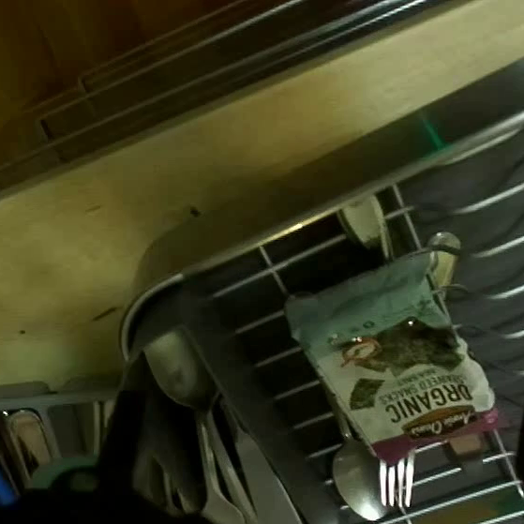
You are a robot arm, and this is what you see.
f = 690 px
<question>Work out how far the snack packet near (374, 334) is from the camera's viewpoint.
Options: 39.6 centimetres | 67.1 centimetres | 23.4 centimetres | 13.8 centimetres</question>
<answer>39.6 centimetres</answer>
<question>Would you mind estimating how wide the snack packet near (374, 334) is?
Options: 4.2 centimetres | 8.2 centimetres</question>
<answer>8.2 centimetres</answer>
